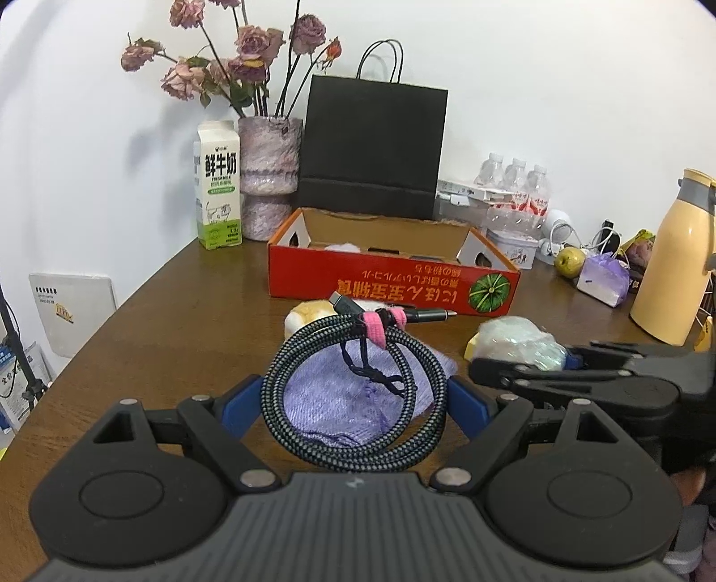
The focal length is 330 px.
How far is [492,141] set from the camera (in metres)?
0.650

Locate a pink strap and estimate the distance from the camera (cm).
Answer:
(374, 329), 16.9 cm

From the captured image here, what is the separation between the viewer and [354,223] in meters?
0.600

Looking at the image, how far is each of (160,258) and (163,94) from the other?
1.352 feet

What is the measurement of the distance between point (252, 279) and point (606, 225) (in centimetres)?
90.6

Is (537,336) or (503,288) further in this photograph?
(503,288)

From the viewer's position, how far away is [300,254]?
39.2 cm

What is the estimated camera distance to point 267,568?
36 mm

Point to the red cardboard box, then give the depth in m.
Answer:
[394,287], 0.412 m

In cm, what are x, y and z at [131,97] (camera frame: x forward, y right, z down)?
(55.2, -53.7, -48.0)

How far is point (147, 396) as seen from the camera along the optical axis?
241mm

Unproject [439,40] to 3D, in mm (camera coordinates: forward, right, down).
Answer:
(544, 179, -557)

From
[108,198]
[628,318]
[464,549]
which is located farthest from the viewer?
[108,198]

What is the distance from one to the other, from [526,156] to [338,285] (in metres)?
0.587

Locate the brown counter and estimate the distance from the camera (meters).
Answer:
[148,340], 0.310 meters

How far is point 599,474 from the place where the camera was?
0.049 m

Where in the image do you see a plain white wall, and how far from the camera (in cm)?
(537, 90), 58.7 cm

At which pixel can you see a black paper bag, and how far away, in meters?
[374,147], 0.556 meters

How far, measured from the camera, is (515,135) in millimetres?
642

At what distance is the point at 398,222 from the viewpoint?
23.50 inches

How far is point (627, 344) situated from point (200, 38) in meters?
0.880

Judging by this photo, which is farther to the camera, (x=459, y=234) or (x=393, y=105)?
(x=459, y=234)

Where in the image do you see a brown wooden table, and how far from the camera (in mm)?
(178, 322), 349 mm
